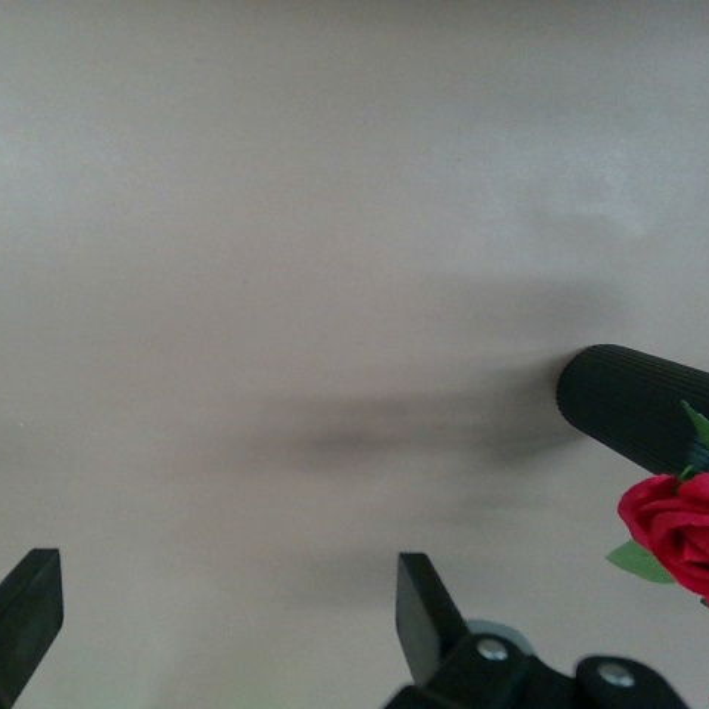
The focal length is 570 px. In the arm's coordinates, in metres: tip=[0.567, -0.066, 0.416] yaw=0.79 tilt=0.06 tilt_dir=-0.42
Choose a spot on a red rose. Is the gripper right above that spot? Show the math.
Red rose: at (687, 523)
Spot straight below the gripper: (247, 343)
Gap right in the picture ≈ 0.227 m
Gap up in the picture ≈ -0.051 m
Picture right, in the arm's axes = (cos(yaw), sin(yaw)) = (cos(0.79), sin(0.79)) = (0.704, 0.710)
Picture up, in the arm's axes = (-sin(yaw), cos(yaw)) = (-0.710, 0.704)
Move = gap right × picture right + gap up × picture up = 0.227 × (0.704, 0.710) + (-0.051) × (-0.710, 0.704) = (0.196, 0.125) m
New position = tip + move = (0.567, -0.066) + (0.196, 0.125) = (0.763, 0.059) m
Length of the move = √(0.196² + 0.125²) = 0.232 m
Lined up (within 0.02 m)? 0.232 ≥ 0.02, so no
